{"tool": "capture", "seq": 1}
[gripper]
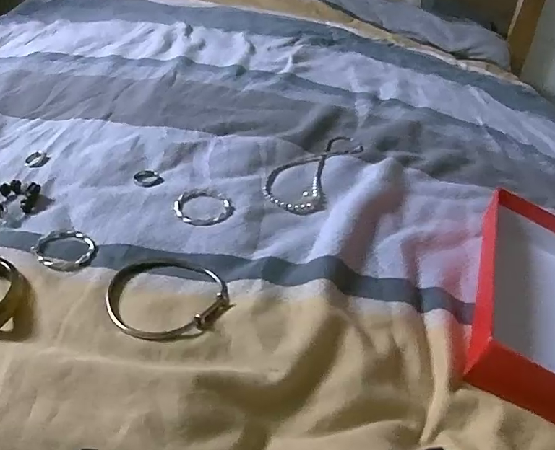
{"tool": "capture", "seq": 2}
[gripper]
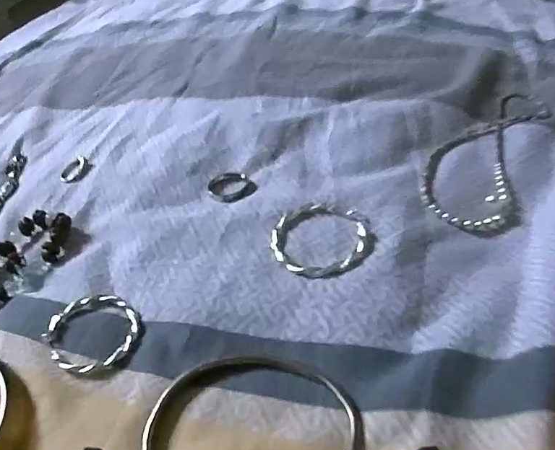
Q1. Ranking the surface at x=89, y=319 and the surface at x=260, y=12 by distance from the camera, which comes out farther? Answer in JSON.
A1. {"value": "surface at x=260, y=12"}

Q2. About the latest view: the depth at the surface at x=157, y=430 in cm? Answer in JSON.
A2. {"value_cm": 12.9}

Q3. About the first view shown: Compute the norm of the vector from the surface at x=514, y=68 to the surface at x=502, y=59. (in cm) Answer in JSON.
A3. {"value_cm": 32.2}

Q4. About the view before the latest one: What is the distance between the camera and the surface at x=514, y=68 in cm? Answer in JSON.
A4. {"value_cm": 165.5}

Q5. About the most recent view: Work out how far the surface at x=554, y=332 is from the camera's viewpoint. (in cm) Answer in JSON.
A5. {"value_cm": 13.2}

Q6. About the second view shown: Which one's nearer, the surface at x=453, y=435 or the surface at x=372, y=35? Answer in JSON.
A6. {"value": "surface at x=453, y=435"}

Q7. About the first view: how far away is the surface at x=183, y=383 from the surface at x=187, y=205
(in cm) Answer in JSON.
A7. {"value_cm": 15.9}

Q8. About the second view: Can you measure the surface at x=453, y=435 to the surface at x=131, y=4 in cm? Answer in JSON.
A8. {"value_cm": 81.8}

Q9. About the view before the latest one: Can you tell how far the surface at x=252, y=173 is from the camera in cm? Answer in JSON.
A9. {"value_cm": 37.6}

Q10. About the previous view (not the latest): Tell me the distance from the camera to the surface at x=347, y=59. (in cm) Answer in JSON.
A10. {"value_cm": 85.7}

